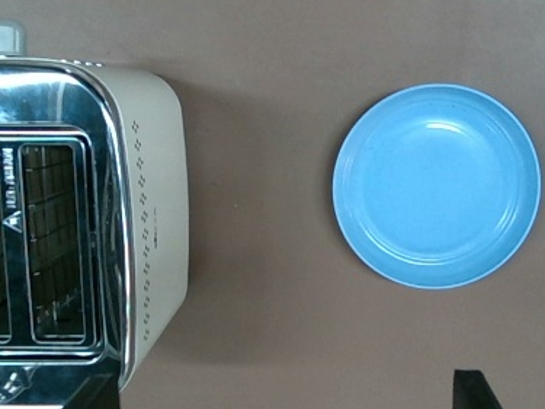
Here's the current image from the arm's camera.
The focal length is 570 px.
From the fingertips, the distance to the blue plate at column 435, row 169 comes to 409 millimeters.
My fingers reach the toaster at column 45, row 181 once I move 187 millimeters left, 36 millimeters up and 234 millimeters forward.
